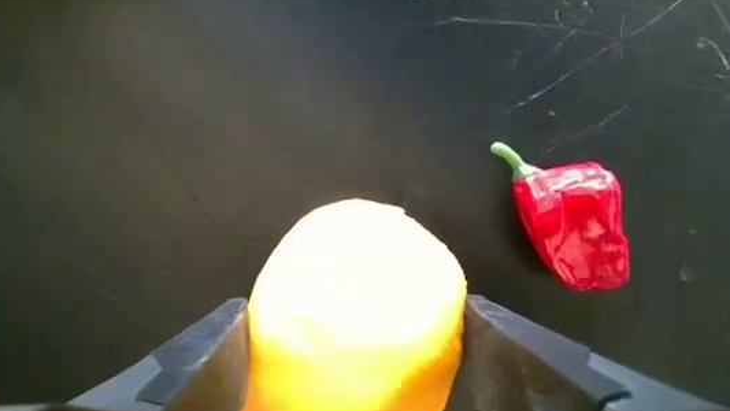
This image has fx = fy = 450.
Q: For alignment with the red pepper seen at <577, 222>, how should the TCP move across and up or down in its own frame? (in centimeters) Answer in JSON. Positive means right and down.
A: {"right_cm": 5.2, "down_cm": -2.2}
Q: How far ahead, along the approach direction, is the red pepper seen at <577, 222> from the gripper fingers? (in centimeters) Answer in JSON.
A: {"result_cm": 0.7}
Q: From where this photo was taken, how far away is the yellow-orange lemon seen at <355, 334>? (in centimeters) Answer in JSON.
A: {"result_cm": 9.2}
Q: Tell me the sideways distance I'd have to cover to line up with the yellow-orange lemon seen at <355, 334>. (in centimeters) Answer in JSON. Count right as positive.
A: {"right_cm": -0.4}
